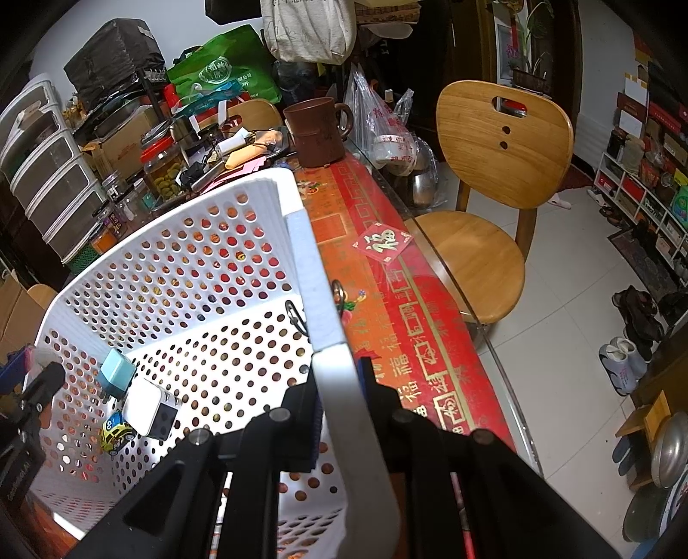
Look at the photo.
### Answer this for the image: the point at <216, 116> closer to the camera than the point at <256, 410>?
No

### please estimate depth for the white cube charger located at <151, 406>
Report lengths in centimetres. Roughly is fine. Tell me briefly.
Estimated at 16 cm.

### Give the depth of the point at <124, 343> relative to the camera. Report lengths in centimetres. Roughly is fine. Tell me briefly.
Depth: 23 cm.

